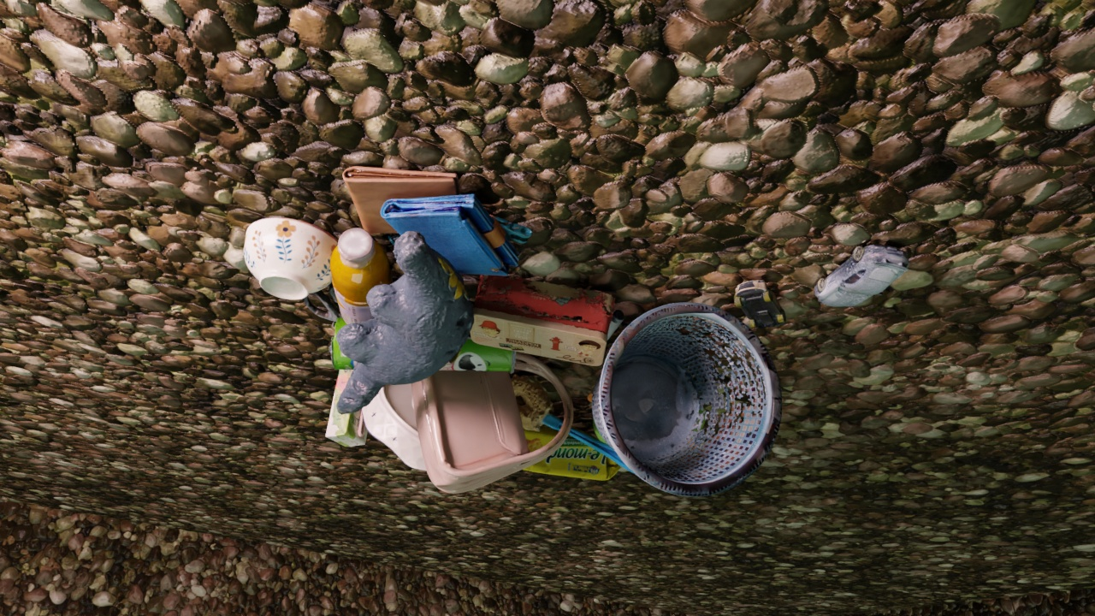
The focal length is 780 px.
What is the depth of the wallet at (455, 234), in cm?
82.6
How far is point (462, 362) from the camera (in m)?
0.99
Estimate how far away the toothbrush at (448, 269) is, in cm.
95.2
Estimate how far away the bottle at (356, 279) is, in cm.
90.7
